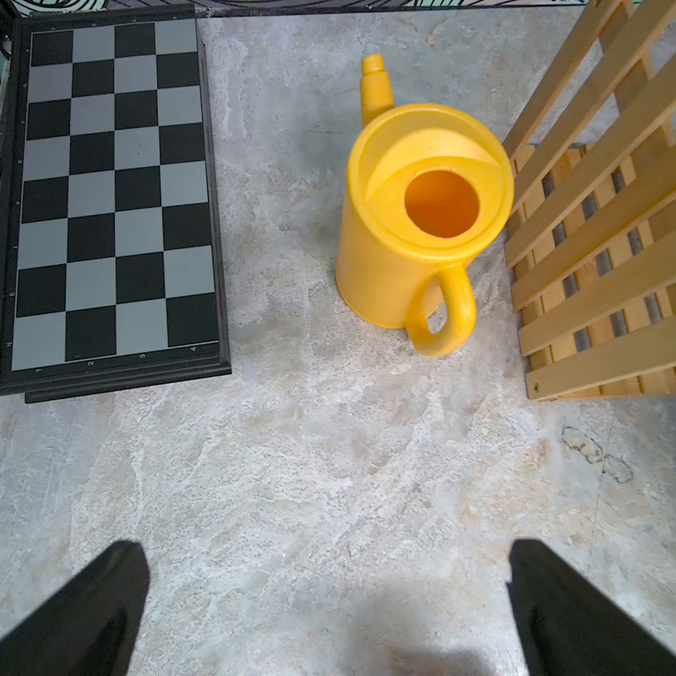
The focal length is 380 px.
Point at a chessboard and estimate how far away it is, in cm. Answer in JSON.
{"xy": [109, 271], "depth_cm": 28.1}
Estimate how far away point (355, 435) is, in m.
0.29
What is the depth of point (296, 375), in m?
0.30
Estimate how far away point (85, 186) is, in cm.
29.7
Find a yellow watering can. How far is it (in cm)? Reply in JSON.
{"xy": [428, 200], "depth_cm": 22.9}
